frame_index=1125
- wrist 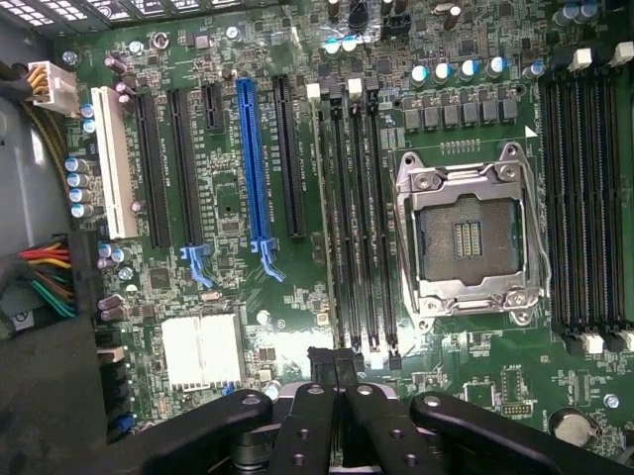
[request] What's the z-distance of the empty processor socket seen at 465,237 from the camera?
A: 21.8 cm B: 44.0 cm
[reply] A: 21.8 cm
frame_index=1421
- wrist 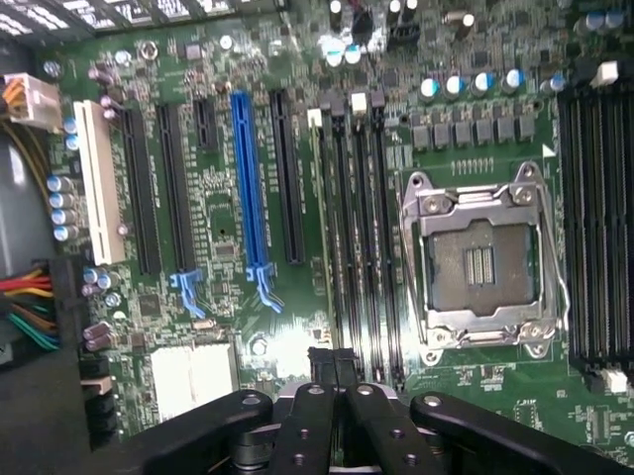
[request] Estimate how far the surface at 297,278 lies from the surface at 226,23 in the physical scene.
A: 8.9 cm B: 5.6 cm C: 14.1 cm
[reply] C: 14.1 cm
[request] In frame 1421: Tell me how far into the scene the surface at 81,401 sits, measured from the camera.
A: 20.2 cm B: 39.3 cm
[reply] A: 20.2 cm
